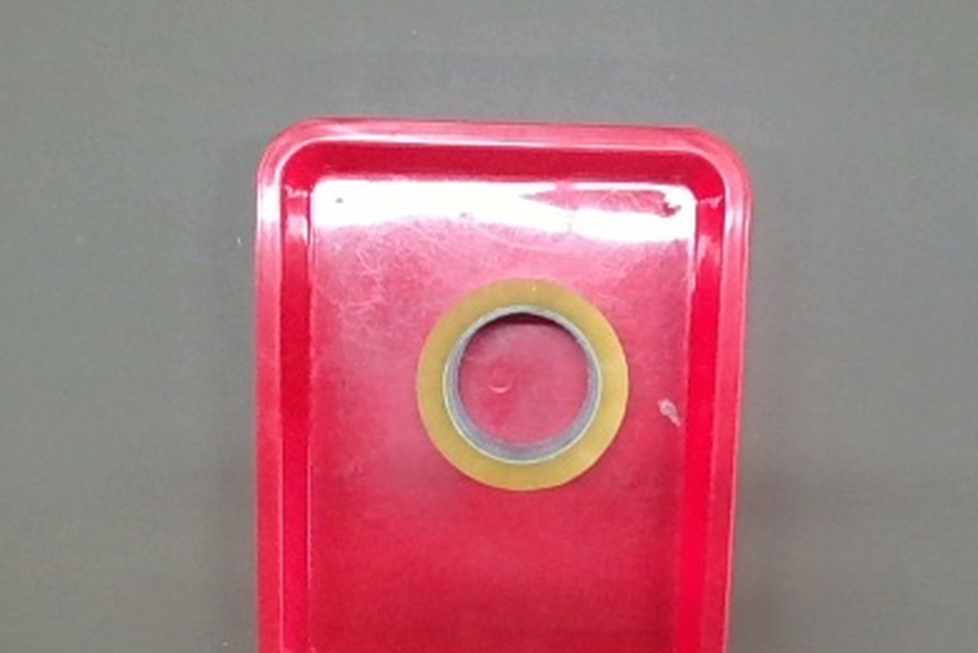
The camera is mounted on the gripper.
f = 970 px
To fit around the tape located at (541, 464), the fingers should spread 10.8 cm.
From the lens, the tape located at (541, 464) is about 51.0 cm away.
